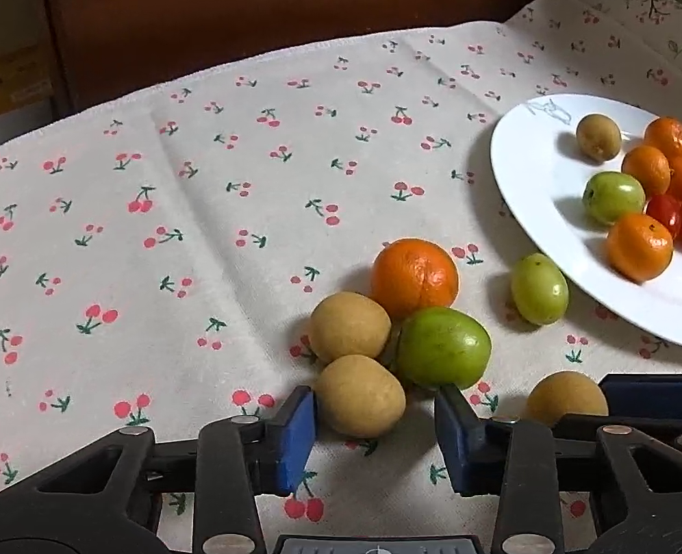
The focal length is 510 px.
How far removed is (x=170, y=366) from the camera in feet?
0.588

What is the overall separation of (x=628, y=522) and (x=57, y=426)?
0.581 feet

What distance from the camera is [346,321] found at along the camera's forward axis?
172 millimetres

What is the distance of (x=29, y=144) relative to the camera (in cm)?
25.5

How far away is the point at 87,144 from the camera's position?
0.257 meters

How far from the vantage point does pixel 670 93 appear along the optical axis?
319 mm

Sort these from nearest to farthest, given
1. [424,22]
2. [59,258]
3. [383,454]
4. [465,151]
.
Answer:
1. [383,454]
2. [59,258]
3. [465,151]
4. [424,22]

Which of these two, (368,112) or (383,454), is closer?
(383,454)

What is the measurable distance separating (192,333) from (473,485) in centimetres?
12.2

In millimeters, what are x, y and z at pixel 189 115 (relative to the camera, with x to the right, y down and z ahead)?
(-88, -92, 275)

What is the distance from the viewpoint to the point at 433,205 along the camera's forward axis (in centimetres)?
24.3

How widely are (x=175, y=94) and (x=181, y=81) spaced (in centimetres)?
1.6

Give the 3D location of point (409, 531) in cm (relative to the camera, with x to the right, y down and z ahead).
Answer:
(2.1, 8.0, 14.6)

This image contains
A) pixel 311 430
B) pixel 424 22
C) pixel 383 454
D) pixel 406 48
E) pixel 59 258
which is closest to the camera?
pixel 311 430

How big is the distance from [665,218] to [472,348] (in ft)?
0.481

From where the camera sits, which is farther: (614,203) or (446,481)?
(614,203)

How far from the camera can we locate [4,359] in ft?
0.569

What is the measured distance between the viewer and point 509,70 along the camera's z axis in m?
0.347

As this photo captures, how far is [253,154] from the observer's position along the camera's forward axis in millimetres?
257

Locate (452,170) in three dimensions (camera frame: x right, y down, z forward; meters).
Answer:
(0.059, -0.057, 0.262)

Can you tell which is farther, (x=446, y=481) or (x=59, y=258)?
(x=59, y=258)

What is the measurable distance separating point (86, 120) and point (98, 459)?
0.245 m

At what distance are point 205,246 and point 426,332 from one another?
0.106 m
